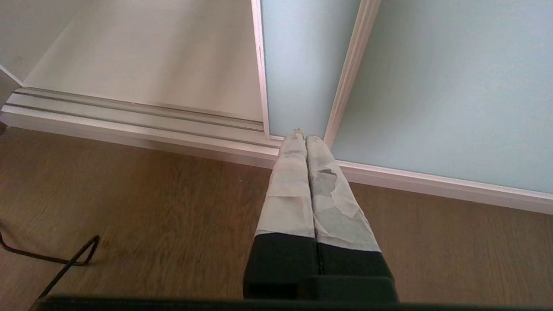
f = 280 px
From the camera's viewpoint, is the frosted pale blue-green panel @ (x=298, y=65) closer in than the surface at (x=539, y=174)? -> yes
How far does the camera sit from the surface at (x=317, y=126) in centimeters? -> 63.6 cm
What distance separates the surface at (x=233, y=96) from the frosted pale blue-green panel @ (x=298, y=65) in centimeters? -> 36.4 cm
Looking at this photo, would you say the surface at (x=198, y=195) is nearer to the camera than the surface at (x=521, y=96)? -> no
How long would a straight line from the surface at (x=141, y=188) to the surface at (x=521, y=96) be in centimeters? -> 85.1 cm
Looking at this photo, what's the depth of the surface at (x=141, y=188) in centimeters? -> 76.9 cm
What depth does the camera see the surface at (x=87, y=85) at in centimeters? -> 82.8 cm
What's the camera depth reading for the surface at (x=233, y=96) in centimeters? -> 80.5 cm
